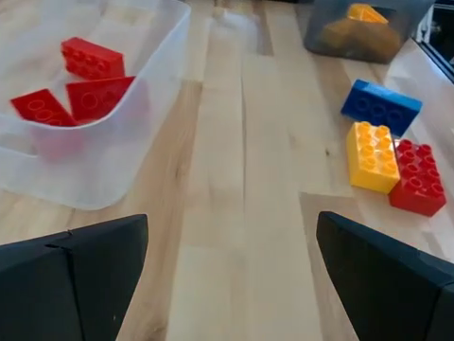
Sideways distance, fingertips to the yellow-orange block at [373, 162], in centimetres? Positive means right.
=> +12.5
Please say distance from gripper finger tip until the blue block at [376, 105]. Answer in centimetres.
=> 26.3
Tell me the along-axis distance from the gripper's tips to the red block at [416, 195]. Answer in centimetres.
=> 11.5
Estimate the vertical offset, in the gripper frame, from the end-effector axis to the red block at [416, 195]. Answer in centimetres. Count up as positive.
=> -3.9
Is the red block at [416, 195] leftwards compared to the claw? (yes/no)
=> No.
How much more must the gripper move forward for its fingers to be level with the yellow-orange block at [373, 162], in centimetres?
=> 13.7
